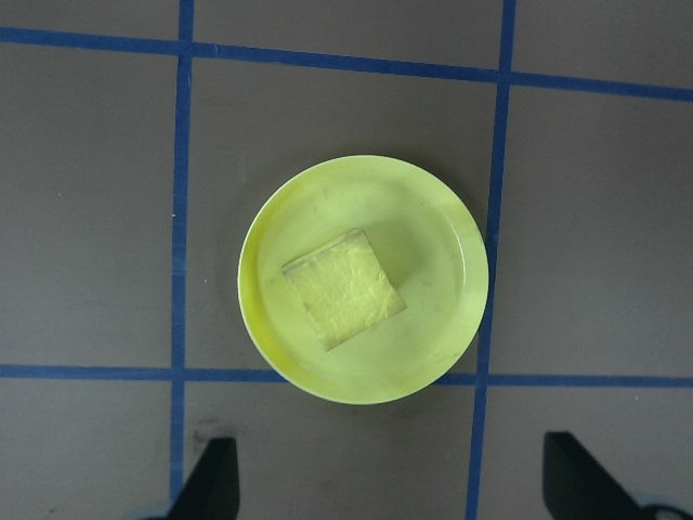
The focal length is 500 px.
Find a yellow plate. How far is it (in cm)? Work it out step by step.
Location: (422, 232)
Edge pixels: (238, 280), (487, 280)
Apparent size = 487 − 238 = 249 px
Actual size ≈ 18.6 cm
Distance = focal length × actual size / apparent size = 500 × 18.6 / 249 = 37.3 cm
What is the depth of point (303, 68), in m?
0.365
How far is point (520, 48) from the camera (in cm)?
38.0
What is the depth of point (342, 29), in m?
0.365
